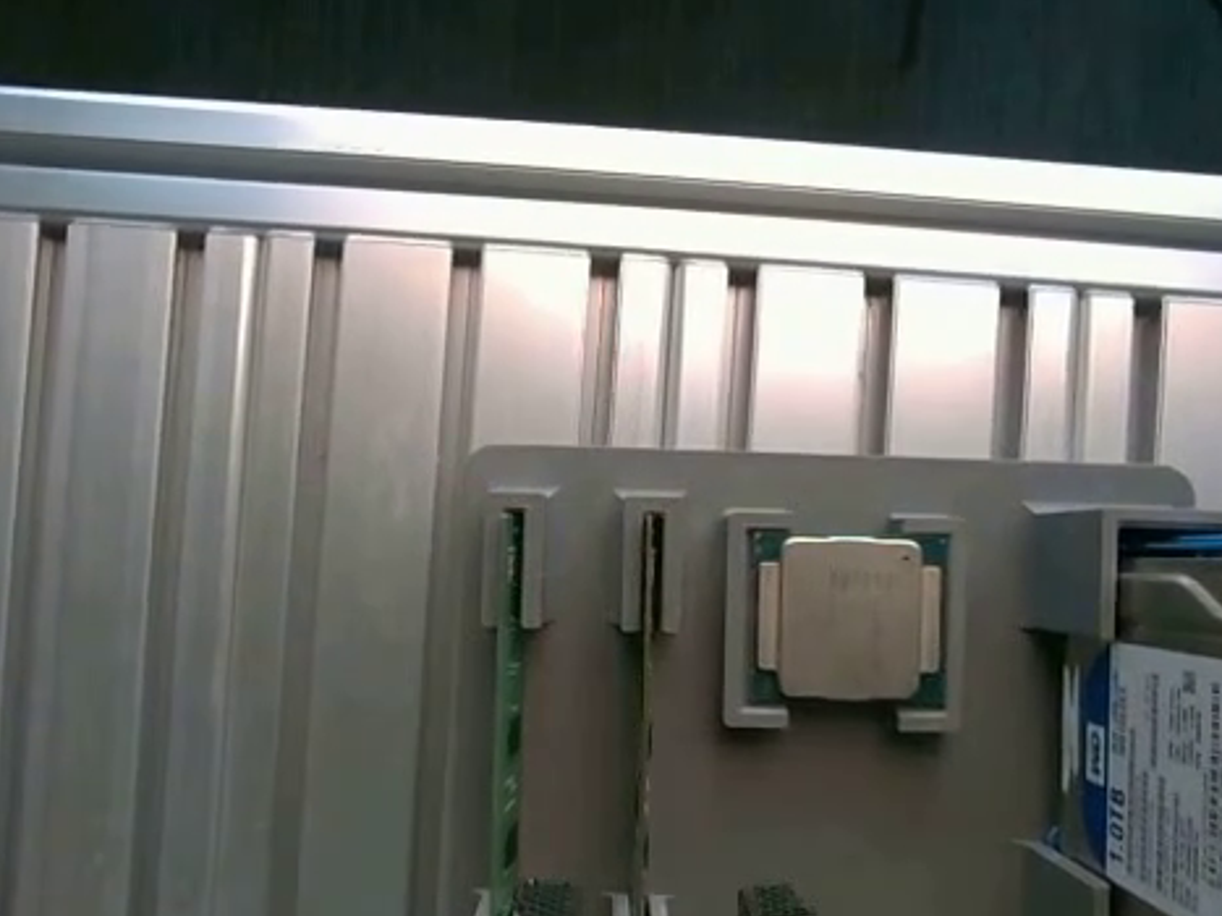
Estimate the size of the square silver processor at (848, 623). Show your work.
Actual size ≈ 4.3 cm
Edges: (847, 700), (851, 540)
Apparent size = √((851 − 847)² + (700 − 540)²) = 160 px
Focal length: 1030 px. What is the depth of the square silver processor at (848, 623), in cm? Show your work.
Distance = focal length × actual size ÷ apparent size = 1030 × 4.3 ÷ 160 = 27.7 cm
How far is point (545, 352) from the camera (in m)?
0.30
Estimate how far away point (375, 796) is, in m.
0.29
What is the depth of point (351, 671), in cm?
29.2
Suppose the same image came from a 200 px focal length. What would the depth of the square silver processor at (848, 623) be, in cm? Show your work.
Distance = focal length × actual size ÷ apparent size = 200 × 4.3 ÷ 160 = 5.4 cm
